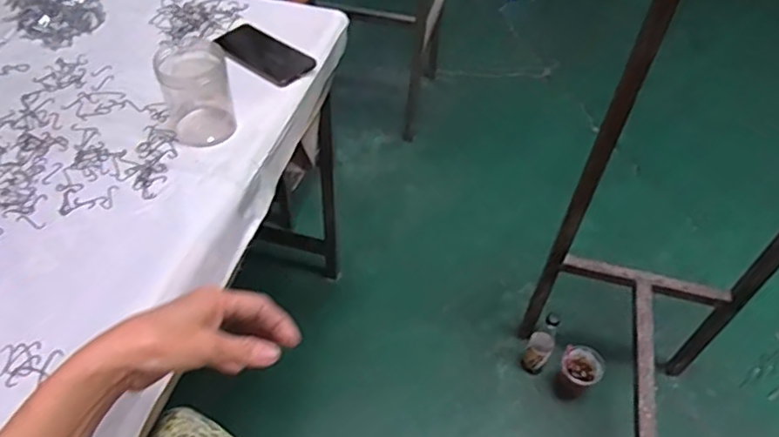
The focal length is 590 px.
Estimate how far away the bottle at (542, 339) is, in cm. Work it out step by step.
Opposite edges: (556, 313), (527, 371)
Physical span ≈ 15.5 cm
Span in pixels = √((556 - 527)² + (371 - 313)²) = 65 px
Depth = focal length × physical span / span in pixels = 590 × 15.5 / 65 = 140.7 cm
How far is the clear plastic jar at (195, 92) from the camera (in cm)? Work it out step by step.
Opposite edges: (185, 37), (204, 147)
Physical span ≈ 15.0 cm
Span in pixels = √((204 - 185)² + (147 - 37)²) = 112 px
Depth = focal length × physical span / span in pixels = 590 × 15.0 / 112 = 79.0 cm
